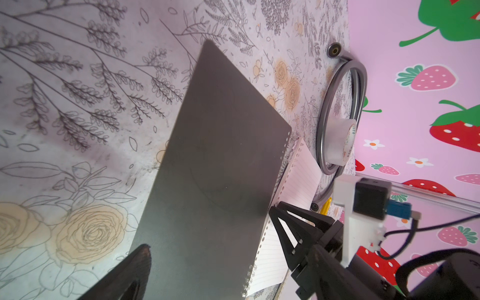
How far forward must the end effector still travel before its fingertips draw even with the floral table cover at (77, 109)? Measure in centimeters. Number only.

3.3

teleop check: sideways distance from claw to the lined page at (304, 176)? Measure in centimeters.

14.1 to the right

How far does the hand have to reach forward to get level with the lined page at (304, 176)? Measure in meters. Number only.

0.220

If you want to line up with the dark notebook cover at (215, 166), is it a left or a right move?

left

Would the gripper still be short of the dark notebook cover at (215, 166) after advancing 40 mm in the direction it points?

yes

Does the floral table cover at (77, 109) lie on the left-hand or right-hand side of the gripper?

left

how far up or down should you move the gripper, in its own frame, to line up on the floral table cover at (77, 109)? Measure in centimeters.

6.7 up

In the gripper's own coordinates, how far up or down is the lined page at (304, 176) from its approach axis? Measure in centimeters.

9.9 down

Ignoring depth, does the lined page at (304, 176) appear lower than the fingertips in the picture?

no

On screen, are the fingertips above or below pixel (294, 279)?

above

